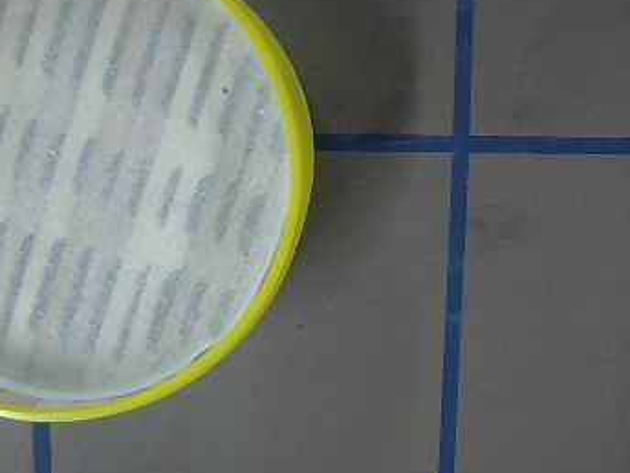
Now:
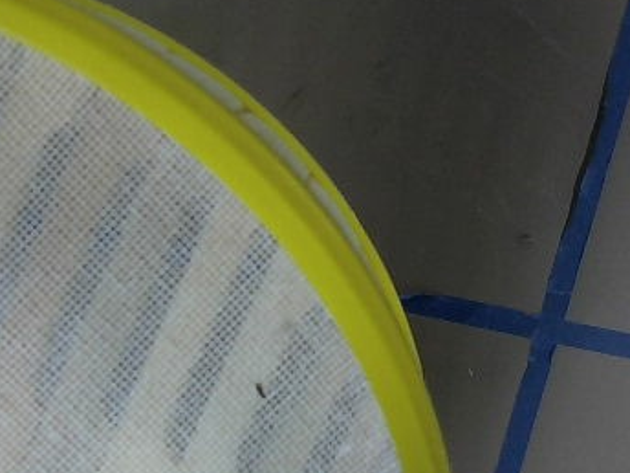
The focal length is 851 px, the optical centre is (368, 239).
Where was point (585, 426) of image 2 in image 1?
out of view
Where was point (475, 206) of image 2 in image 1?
out of view
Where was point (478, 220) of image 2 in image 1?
out of view
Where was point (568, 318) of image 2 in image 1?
out of view
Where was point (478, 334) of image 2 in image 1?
out of view
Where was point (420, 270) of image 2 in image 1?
out of view
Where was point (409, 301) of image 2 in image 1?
out of view
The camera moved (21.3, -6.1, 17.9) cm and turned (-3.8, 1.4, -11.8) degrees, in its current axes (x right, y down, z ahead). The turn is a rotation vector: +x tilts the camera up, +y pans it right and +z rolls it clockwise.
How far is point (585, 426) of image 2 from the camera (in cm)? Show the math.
Match in image 1: out of view, so can't triangulate
Estimated depth ≈ 33.3 cm
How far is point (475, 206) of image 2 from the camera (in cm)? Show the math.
Match in image 1: out of view, so can't triangulate
Estimated depth ≈ 31.1 cm
